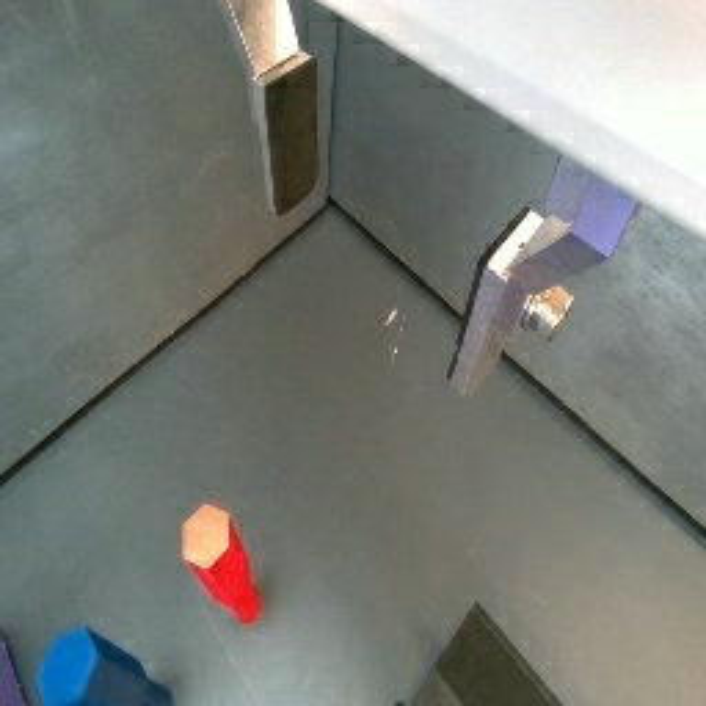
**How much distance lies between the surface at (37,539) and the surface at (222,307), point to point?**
7 in

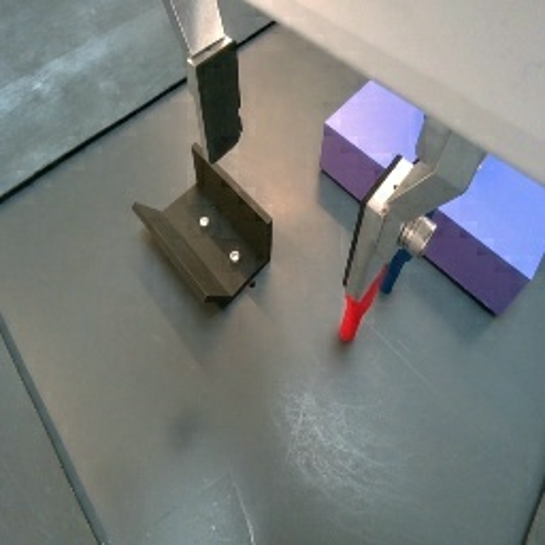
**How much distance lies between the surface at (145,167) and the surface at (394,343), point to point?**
13 in

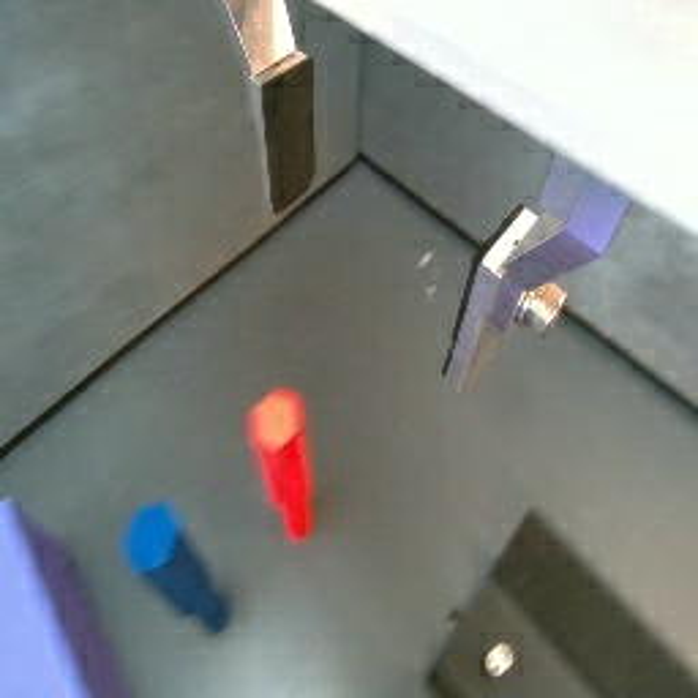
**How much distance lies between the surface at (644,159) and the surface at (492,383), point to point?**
10 in

